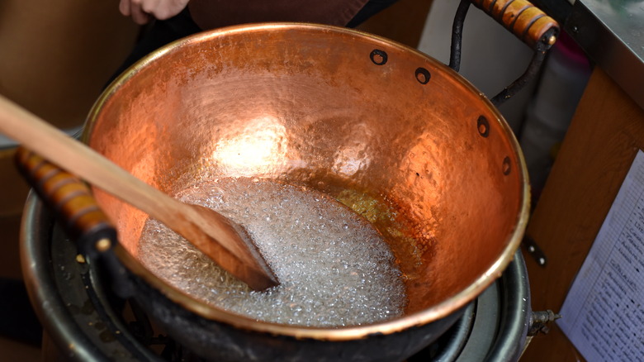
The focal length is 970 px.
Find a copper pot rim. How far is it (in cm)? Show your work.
Location: (312, 330)
Edge pixels: (87, 121), (500, 273)
Span in the image = sqrt((500 - 87)^2 + (273 - 121)^2) = 440 px
Real span: about 34.7 cm
Depth = focal length * real span / span in the image = 970 * 34.7 / 440 = 76.5 cm
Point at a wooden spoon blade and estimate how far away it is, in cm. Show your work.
Location: (229, 248)
Edge pixels: (188, 205), (273, 286)
Span in the image = sqrt((273 - 188)^2 + (286 - 205)^2) = 117 px
Real span: about 10.8 cm
Depth = focal length * real span / span in the image = 970 * 10.8 / 117 = 89.5 cm
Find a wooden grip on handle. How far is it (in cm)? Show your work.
Location: (68, 202)
Edge pixels: (18, 147), (109, 247)
Span in the image = sqrt((109 - 18)^2 + (247 - 147)^2) = 135 px
Real span: about 10.2 cm
Depth = focal length * real span / span in the image = 970 * 10.2 / 135 = 73.3 cm
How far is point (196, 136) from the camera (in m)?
1.073
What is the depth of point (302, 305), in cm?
93.6
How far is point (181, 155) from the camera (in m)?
1.063
